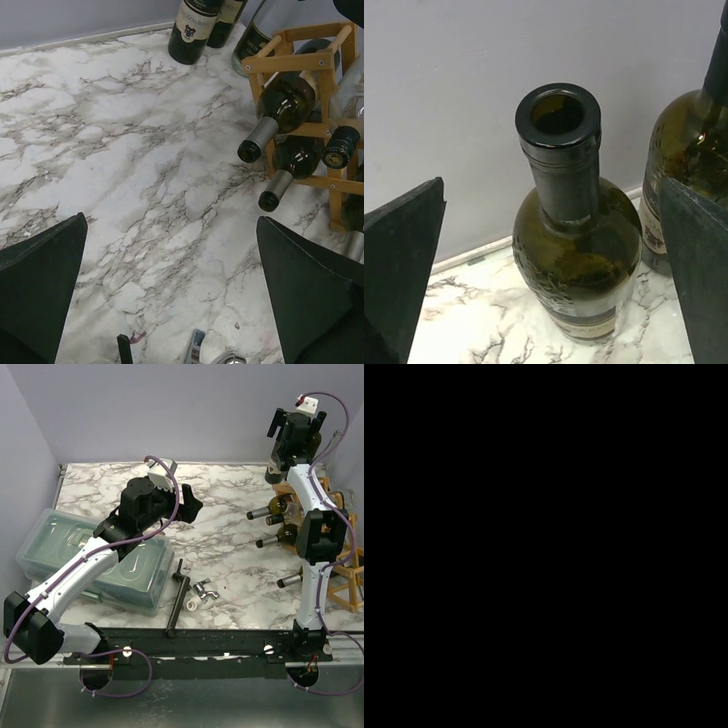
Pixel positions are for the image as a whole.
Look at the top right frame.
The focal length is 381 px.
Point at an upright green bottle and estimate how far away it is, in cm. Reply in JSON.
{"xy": [576, 261], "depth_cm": 18.9}
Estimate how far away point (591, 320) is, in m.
0.24
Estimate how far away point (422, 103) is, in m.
0.24
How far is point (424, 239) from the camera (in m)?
0.13
